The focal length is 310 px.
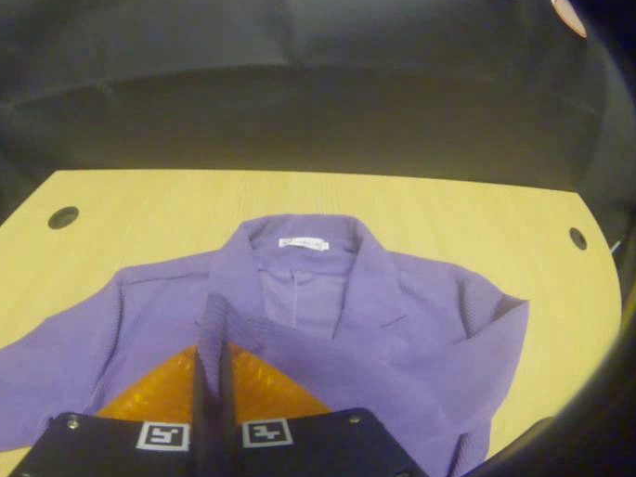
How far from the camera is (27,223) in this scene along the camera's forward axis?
0.308 m

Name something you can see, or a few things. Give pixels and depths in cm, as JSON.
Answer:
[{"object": "wooden table", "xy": [134, 213], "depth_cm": 35.1}, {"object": "black cloth wall", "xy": [265, 74], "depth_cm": 31.7}]

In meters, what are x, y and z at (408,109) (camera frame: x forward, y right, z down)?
(0.358, 0.135, -0.184)

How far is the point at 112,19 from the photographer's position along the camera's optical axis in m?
0.225

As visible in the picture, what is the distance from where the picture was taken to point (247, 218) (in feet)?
1.200

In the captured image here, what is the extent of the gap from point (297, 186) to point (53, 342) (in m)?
0.378

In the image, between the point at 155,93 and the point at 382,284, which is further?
the point at 155,93

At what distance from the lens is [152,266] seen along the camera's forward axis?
27.8cm

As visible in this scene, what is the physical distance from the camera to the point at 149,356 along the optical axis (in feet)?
0.676

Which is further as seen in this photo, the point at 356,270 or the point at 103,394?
the point at 356,270

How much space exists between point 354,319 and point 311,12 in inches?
14.48

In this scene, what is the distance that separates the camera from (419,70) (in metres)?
0.310

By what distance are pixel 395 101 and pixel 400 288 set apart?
0.845 feet

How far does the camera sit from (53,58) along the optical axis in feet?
0.800

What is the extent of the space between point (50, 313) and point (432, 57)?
569 millimetres

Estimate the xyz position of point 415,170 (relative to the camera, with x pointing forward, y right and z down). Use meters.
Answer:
(0.441, 0.159, -0.112)

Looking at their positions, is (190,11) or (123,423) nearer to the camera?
(123,423)

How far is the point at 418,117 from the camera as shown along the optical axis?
0.366 meters
